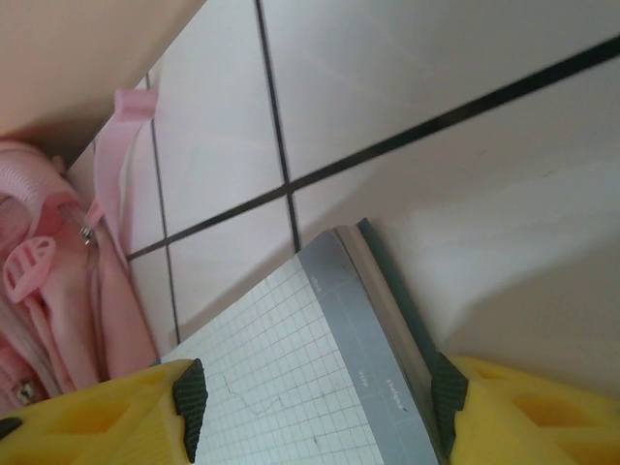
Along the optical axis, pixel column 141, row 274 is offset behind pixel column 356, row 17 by eleven centimetres.
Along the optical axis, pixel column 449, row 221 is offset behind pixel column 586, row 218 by two centimetres.
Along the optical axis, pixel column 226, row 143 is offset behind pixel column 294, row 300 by four centimetres.
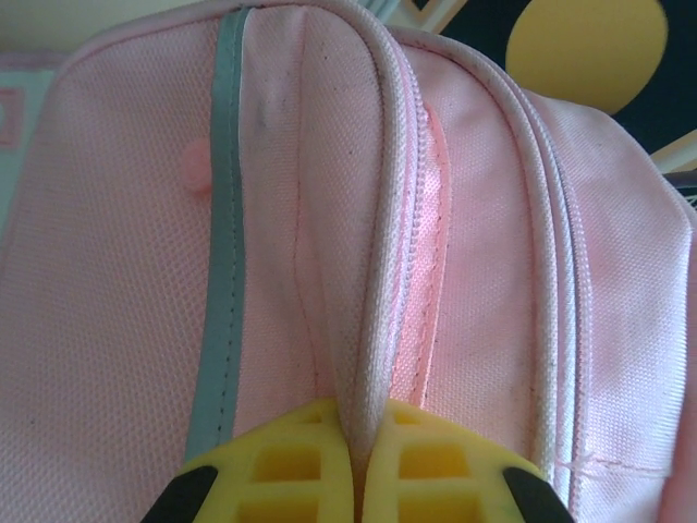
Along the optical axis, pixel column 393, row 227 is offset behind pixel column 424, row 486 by two centimetres.
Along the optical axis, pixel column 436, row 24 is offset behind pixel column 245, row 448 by fifty-five centimetres.
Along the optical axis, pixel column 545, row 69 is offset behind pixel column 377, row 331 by forty-nine centimetres.
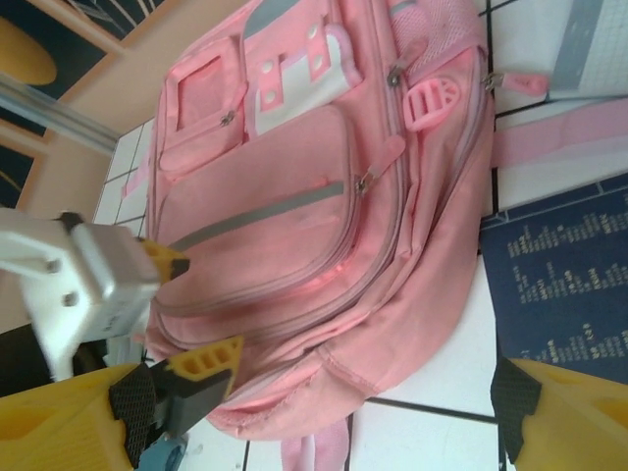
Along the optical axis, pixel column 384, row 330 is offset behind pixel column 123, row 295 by five centimetres.
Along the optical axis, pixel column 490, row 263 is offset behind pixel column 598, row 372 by five centimetres.
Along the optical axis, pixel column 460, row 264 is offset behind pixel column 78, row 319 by seven centimetres.
